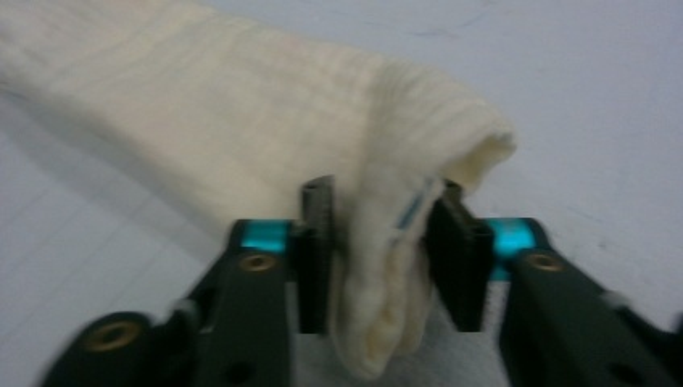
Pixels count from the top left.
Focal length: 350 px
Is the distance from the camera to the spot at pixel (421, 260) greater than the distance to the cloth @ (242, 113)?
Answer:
No
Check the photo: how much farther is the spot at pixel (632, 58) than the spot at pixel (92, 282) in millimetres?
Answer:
26 millimetres
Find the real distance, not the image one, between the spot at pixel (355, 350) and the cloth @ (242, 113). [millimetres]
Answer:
81 millimetres
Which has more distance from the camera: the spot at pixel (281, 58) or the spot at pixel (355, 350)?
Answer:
The spot at pixel (281, 58)
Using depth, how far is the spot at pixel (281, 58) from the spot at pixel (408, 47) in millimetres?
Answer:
59 millimetres
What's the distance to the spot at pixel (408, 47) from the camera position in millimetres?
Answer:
154 millimetres
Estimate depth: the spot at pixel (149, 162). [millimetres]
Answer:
114 millimetres
